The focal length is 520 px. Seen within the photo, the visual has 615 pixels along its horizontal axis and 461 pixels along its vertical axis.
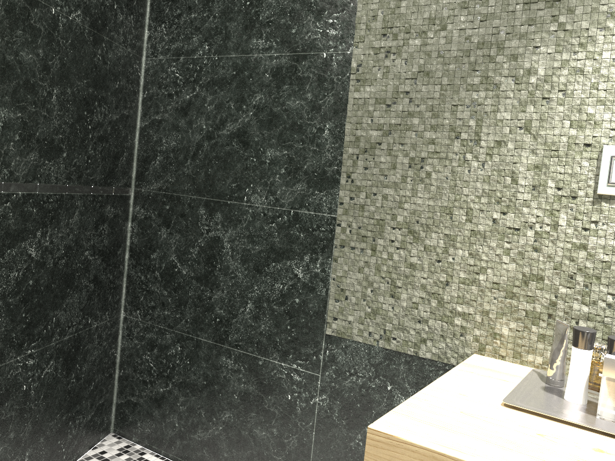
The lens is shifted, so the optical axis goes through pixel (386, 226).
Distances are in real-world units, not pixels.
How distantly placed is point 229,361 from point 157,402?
1.47 ft

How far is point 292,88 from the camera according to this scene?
186 centimetres

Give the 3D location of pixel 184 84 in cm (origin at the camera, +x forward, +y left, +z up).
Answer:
(210, 81, 57)

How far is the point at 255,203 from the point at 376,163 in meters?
0.52

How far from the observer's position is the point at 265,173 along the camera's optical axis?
75.3 inches

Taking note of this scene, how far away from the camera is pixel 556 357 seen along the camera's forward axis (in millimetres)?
1313

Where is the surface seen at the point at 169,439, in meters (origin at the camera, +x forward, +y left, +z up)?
(2.13, 0.88, -0.87)

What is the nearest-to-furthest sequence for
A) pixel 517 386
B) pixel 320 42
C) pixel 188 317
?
pixel 517 386
pixel 320 42
pixel 188 317

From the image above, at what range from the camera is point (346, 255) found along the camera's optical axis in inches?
68.8

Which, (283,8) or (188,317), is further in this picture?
(188,317)

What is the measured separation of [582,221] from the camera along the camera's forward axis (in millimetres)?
1405

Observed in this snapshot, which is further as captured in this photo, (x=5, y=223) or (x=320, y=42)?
(x=320, y=42)

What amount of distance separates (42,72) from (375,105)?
1.03 metres

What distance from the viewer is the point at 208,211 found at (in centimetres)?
204

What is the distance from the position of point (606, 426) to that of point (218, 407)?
1.46 metres

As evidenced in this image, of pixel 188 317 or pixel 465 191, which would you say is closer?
pixel 465 191

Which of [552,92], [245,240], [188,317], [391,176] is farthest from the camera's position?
[188,317]

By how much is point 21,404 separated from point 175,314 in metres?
0.58

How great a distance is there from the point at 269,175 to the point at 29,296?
2.80 ft

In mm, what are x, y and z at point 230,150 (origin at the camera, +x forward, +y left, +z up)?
(1990, 591, 289)

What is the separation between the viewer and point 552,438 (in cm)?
101

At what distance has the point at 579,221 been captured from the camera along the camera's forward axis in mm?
1411

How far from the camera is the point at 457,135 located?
1.57m
